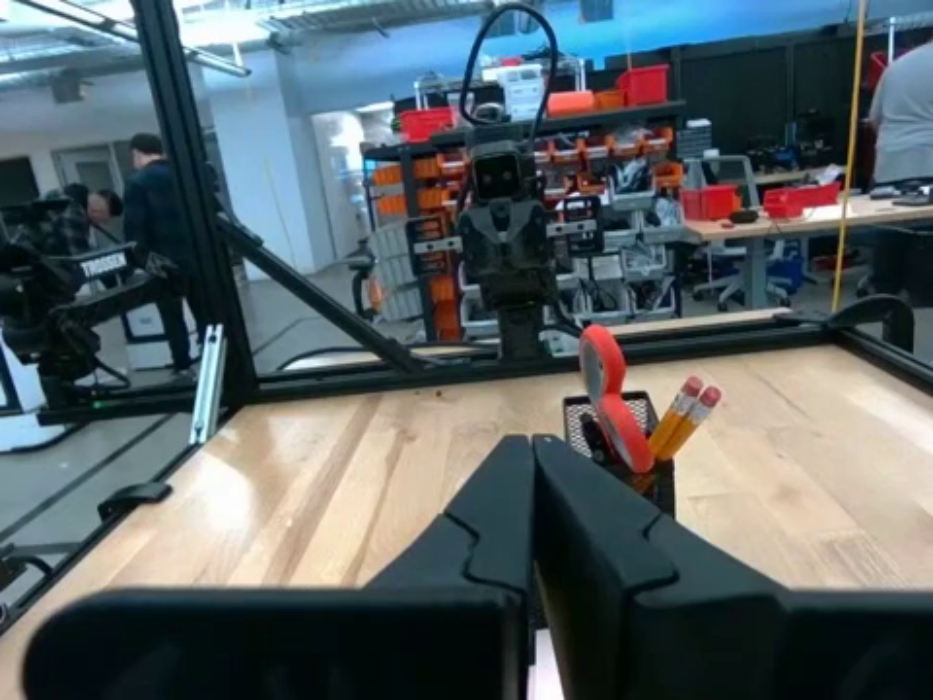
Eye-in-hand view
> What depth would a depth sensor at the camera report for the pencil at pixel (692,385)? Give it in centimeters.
About 27.2 cm
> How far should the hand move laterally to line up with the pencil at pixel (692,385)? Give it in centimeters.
8.7 cm to the right
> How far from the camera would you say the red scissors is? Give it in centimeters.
About 28.8 cm
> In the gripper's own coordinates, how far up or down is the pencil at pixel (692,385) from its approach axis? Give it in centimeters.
5.4 cm down
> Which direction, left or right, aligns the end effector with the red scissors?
Right
